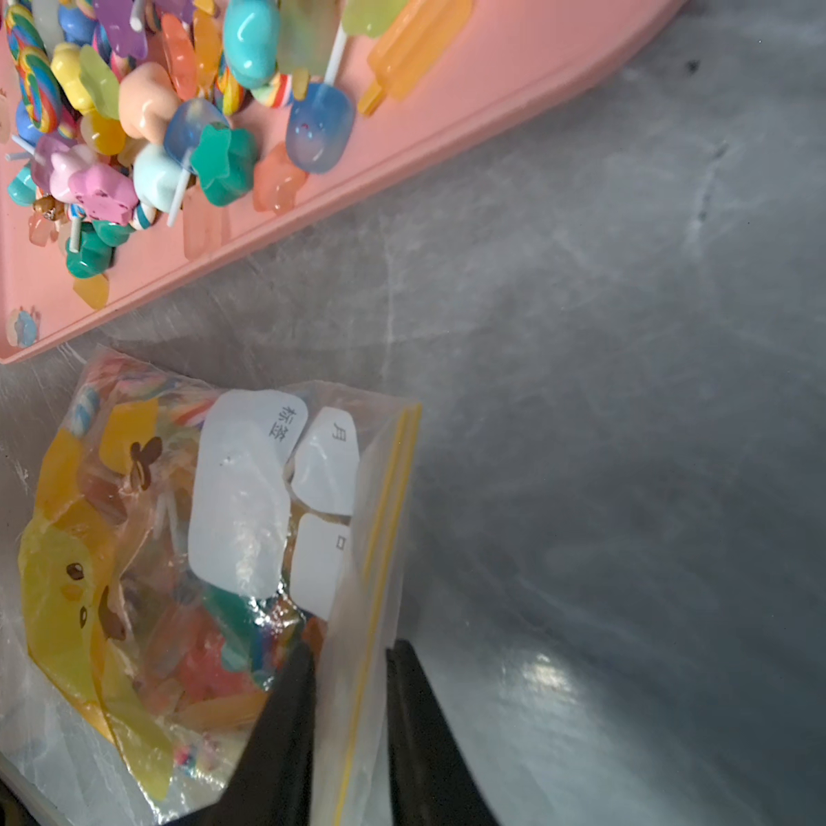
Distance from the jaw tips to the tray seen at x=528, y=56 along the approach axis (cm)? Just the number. 6.3
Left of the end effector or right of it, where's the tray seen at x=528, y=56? right
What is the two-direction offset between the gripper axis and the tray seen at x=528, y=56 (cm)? 3.9 to the right, 10.6 up
